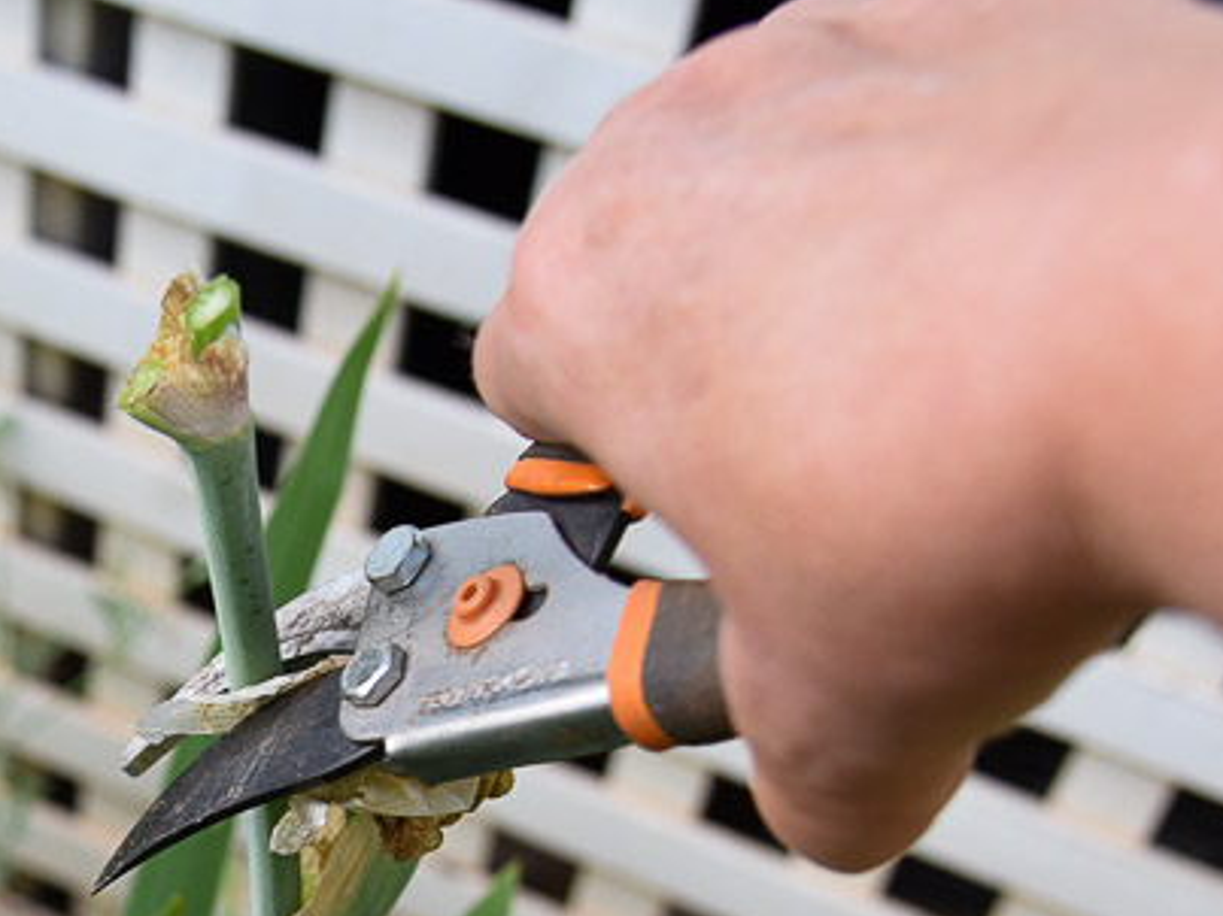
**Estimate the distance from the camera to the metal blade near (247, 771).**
roughly 36.2cm

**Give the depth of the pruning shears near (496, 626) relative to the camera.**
roughly 35.1cm

